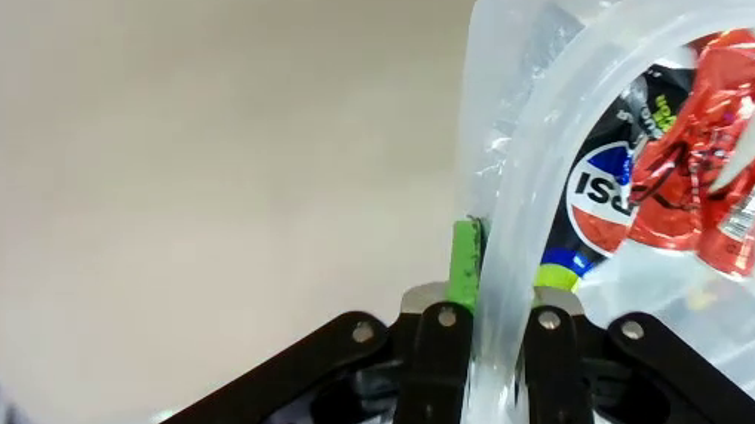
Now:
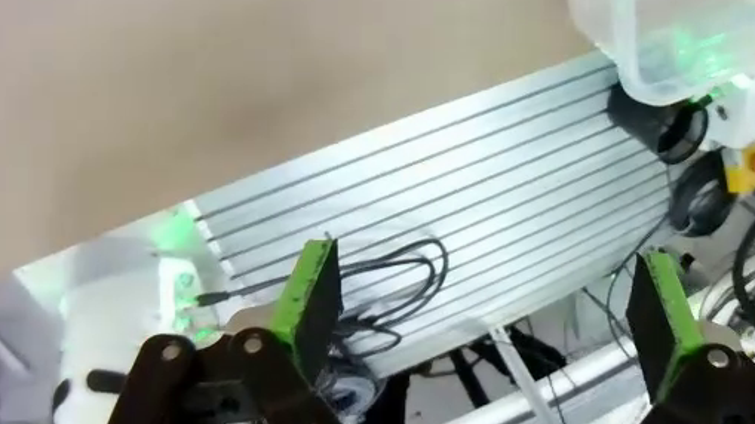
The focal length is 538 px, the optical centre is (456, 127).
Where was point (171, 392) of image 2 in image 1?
on the gripper
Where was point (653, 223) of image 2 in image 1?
hidden
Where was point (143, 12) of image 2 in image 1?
[292, 271]
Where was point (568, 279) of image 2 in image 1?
hidden
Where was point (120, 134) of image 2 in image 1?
[267, 336]
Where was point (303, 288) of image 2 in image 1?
on the gripper
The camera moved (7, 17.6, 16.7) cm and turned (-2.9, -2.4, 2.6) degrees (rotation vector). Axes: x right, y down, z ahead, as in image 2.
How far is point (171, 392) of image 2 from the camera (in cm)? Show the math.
In image 1: it moves with the camera, so can't triangulate
Depth by eye ≈ 8.3 cm
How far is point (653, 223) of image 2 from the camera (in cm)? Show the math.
In image 1: hidden, so can't triangulate
Depth by eye ≈ 81.0 cm
